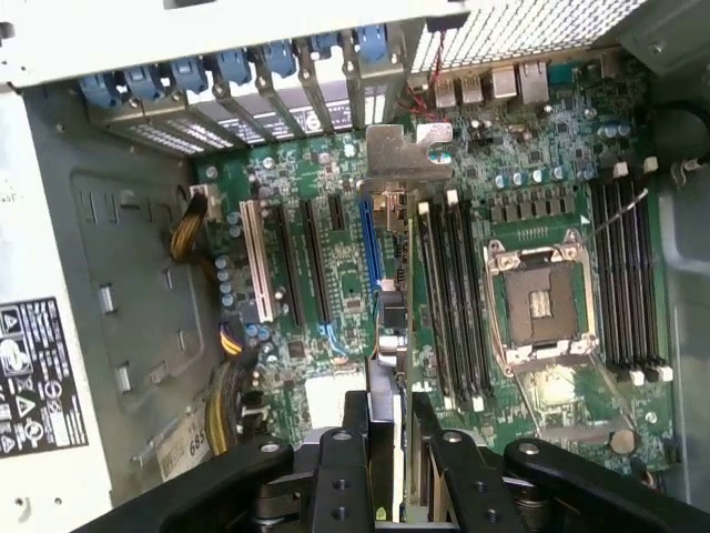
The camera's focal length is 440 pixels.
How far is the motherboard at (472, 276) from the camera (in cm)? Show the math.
Physical size ≈ 32.3 cm
Edges: (216, 297), (661, 262)
Size in the image = √((661 − 216)² + (297 − 262)²) = 446 px
Depth = focal length × physical size ÷ size in the image = 440 × 32.3 ÷ 446 = 31.9 cm
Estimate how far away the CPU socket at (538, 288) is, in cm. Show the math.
Physical size ≈ 8.0 cm
Edges: (533, 249), (549, 357)
Size in the image = √((549 − 533)² + (357 − 249)²) = 109 px
Depth = focal length × physical size ÷ size in the image = 440 × 8.0 ÷ 109 = 32.3 cm
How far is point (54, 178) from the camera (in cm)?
17.8
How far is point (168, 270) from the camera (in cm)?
26.4
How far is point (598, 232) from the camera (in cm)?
30.7
